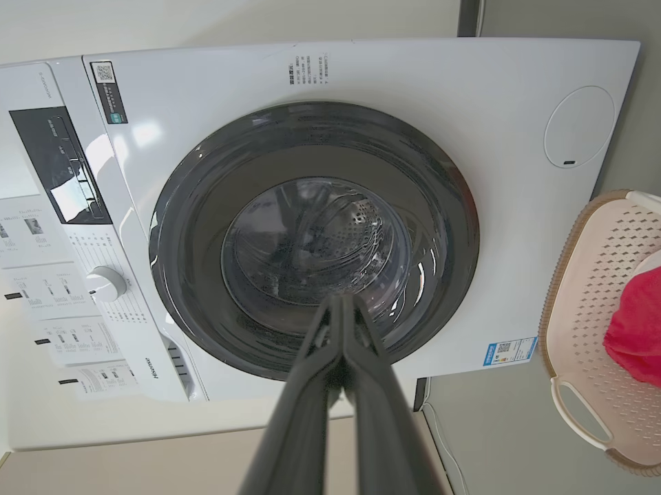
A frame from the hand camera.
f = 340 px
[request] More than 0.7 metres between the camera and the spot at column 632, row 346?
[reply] No
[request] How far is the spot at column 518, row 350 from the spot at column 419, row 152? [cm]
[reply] Approx. 49.3 centimetres
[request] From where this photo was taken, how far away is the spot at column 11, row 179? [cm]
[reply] Approx. 94.0 centimetres
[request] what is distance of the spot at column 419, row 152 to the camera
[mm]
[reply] Approx. 451 millimetres
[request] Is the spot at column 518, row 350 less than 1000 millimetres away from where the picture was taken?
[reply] Yes
